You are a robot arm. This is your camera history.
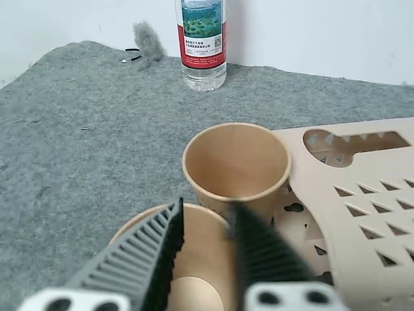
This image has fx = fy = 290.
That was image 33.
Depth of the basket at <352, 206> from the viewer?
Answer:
Seen from the camera, the basket at <352, 206> lies at a depth of 16.2 cm.
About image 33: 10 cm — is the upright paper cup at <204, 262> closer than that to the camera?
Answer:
no
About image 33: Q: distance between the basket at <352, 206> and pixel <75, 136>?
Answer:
The direct distance between the basket at <352, 206> and pixel <75, 136> works out to 27.7 cm.
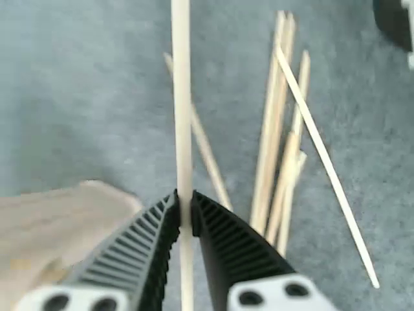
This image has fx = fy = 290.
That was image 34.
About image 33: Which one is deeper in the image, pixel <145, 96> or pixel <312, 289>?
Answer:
Between pixel <312, 289> and pixel <145, 96>, the more distant from the lens is pixel <145, 96>.
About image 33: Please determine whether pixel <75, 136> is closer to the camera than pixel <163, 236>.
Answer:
no
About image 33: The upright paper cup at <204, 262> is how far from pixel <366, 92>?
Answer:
The 3D distance between pixel <366, 92> and the upright paper cup at <204, 262> comes to 30.7 cm.
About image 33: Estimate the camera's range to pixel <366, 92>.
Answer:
Pixel <366, 92> lies at roughly 36.5 cm from the camera.
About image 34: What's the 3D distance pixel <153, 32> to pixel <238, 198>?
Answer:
Straight-line distance, pixel <153, 32> to pixel <238, 198>: 14.5 cm.
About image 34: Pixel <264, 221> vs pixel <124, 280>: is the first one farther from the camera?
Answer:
yes
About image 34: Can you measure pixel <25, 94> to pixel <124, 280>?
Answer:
The 3D distance between pixel <25, 94> and pixel <124, 280> comes to 22.8 cm.
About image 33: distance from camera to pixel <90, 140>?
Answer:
Seen from the camera, pixel <90, 140> lies at a depth of 31.6 cm.
